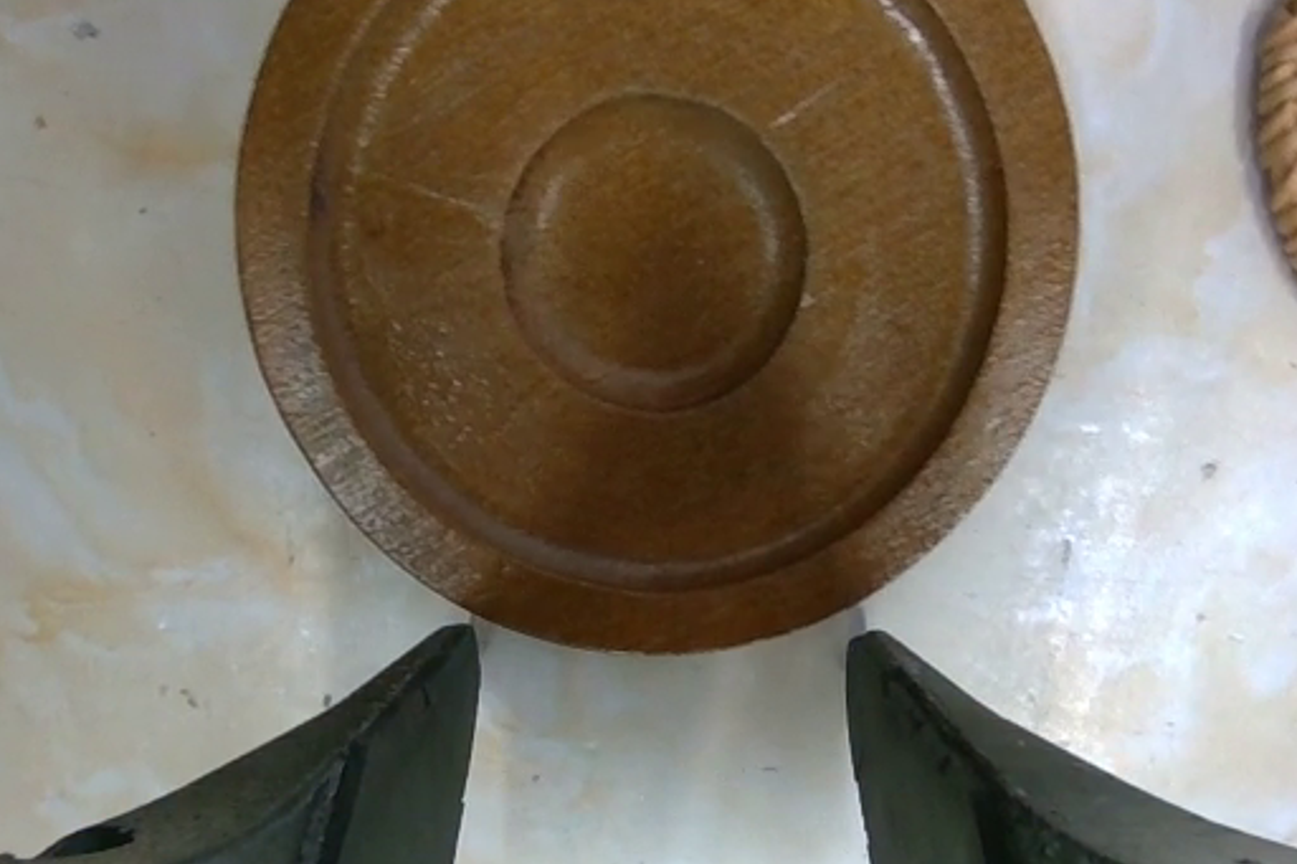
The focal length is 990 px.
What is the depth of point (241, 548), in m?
0.152
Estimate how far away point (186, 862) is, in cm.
6.7
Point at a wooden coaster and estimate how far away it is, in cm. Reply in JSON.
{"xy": [657, 236], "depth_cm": 13.1}
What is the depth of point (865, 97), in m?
0.125
